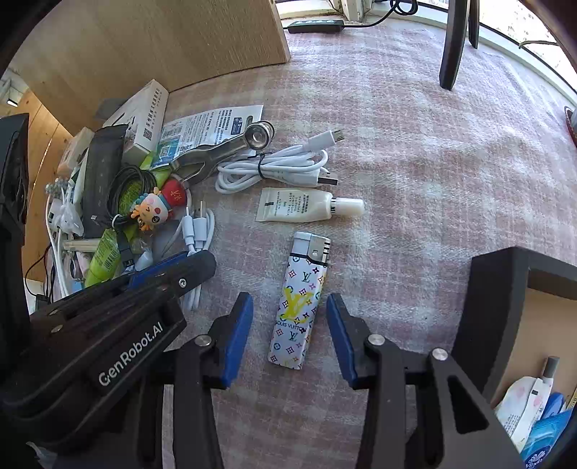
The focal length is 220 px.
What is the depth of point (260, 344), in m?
0.132
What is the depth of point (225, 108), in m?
0.165
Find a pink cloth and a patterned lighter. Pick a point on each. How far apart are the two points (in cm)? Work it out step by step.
Pink cloth: at (414, 144), depth ≈ 12.7 cm
Patterned lighter: at (300, 303), depth ≈ 12.1 cm
Difference in the image plane ≈ 13.1 cm
Depth difference = 12.7 − 12.1 = 0.6 cm
Straight-line distance = √(difference in the image plane² + depth difference²) = √(13.1² + 0.6²) = 13.1 cm
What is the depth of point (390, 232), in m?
0.124
